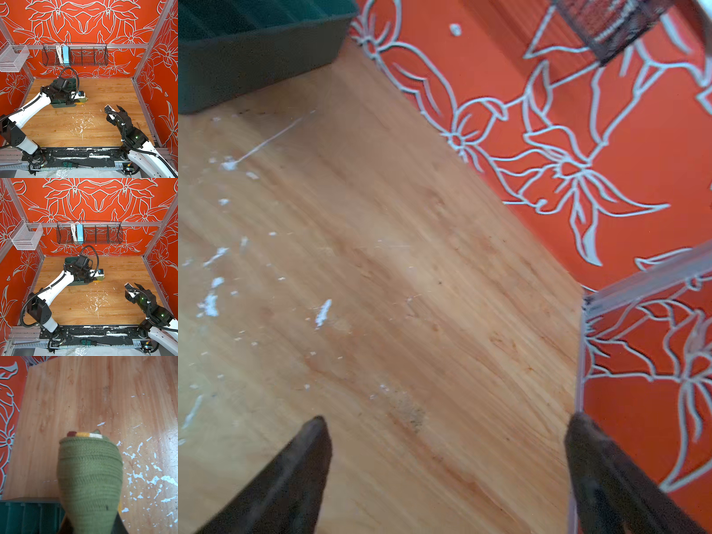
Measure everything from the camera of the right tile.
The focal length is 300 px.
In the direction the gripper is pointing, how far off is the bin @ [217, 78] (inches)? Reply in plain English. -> The approach depth from the fingertips to the bin @ [217, 78] is about 11.2 inches.
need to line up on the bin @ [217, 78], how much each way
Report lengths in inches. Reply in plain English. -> For a straight-on approach to the bin @ [217, 78], shift the end effector 9.0 inches to the left and 4.1 inches up.
